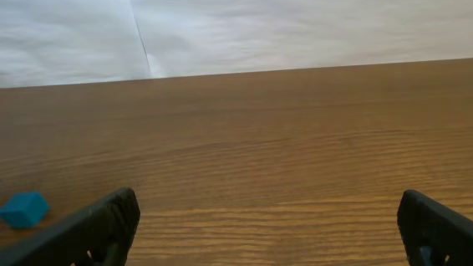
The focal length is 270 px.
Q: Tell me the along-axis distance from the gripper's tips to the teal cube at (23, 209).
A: 0.131 m.
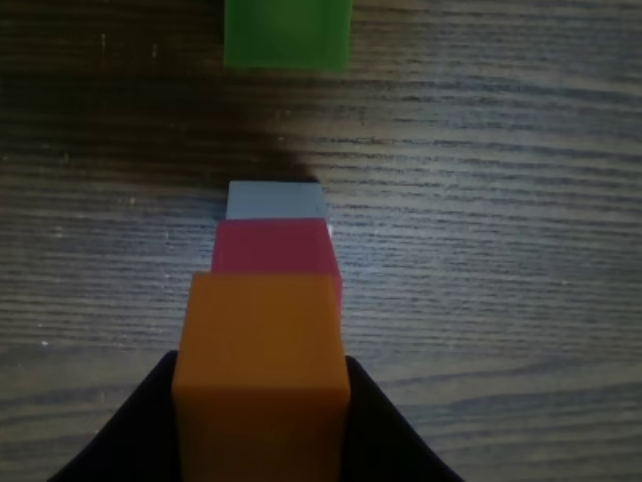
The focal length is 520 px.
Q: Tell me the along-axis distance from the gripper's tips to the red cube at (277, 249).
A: 0.028 m.
